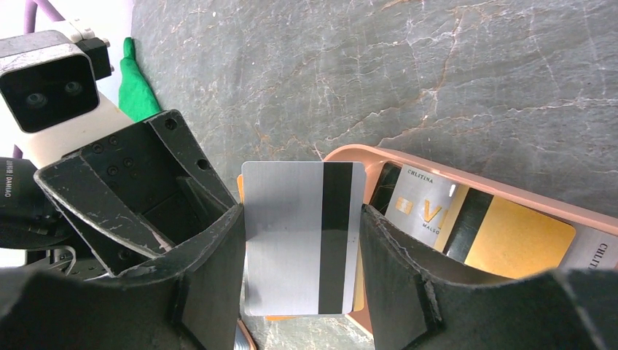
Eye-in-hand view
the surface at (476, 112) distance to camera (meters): 0.178
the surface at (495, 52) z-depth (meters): 0.171
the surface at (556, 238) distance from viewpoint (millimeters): 141
